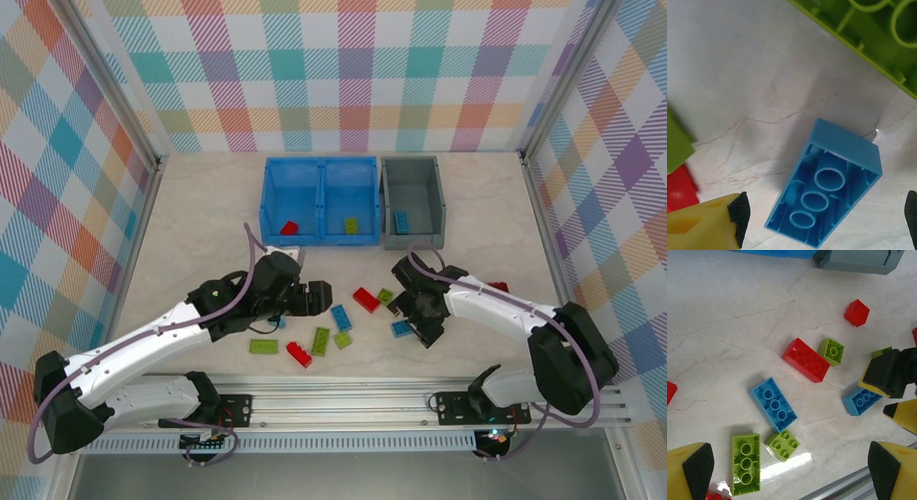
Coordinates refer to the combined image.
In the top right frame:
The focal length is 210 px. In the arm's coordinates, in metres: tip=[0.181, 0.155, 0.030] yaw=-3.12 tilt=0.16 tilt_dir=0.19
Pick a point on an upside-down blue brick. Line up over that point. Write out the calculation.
Upside-down blue brick: pixel (826, 190)
Going straight down, the gripper lands at: (826, 201)
Gap right in the image: about -0.001 m
Gap up in the image: about 0.005 m
Image right, in the arm's axes = (cos(yaw), sin(yaw)) = (cos(-3.12), sin(-3.12)) = (-1.000, -0.022)
Image up, in the arm's axes = (-sin(yaw), cos(yaw)) = (0.022, -1.000)
Move = gap right * image right + gap up * image up = -0.001 * (-1.000, -0.022) + 0.005 * (0.022, -1.000) = (0.001, -0.005) m
New position = tip + move = (0.181, 0.155) + (0.001, -0.005) = (0.182, 0.150) m
Length of the move = sqrt(0.001^2 + (-0.005)^2) = 0.005 m
Lined up before the move (within 0.02 m)? 0.005 < 0.02, so yes
